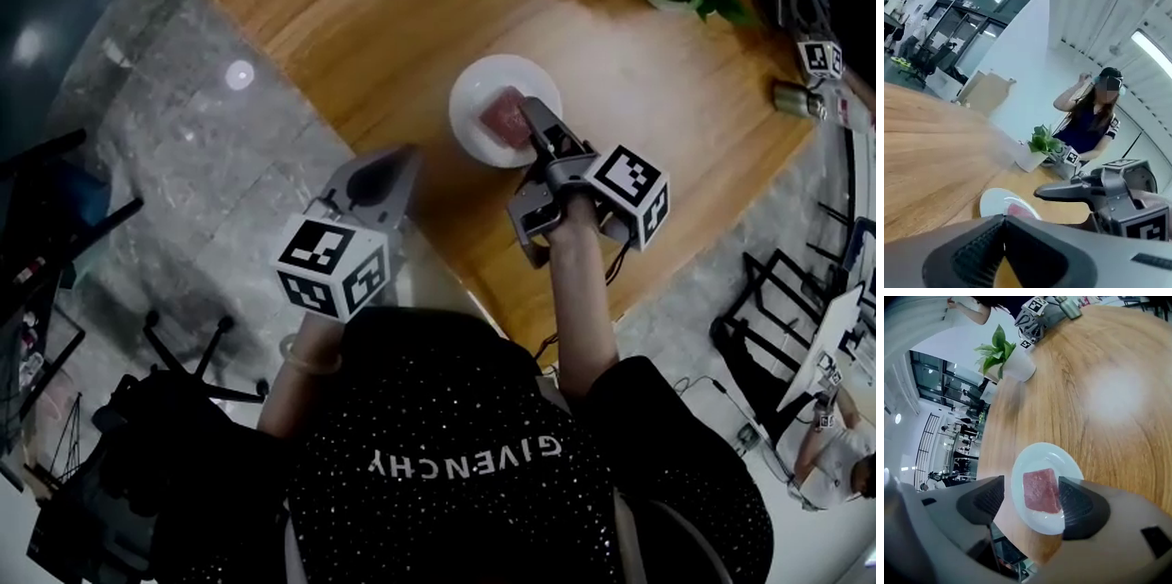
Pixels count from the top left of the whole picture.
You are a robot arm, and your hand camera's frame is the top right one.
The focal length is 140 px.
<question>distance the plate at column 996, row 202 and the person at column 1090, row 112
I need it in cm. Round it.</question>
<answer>It comes to 95 cm.</answer>
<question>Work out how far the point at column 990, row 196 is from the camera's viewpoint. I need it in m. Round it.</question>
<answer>Its depth is about 0.25 m.</answer>
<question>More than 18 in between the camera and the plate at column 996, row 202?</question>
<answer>no</answer>
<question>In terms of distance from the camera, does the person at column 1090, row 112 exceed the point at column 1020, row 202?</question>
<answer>yes</answer>
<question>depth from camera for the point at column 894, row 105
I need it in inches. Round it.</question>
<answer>The camera is 10 in from the point at column 894, row 105.</answer>
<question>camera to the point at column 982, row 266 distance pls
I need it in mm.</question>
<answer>Its depth is about 73 mm.</answer>
